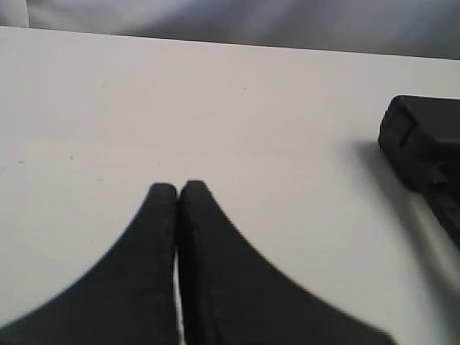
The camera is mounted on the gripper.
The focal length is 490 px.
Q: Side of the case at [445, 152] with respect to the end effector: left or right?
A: I'd say right.
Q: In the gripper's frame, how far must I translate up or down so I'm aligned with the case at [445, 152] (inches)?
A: The gripper should go 4.3 in down.
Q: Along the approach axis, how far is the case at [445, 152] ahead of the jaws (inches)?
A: That'd be 10.6 in.
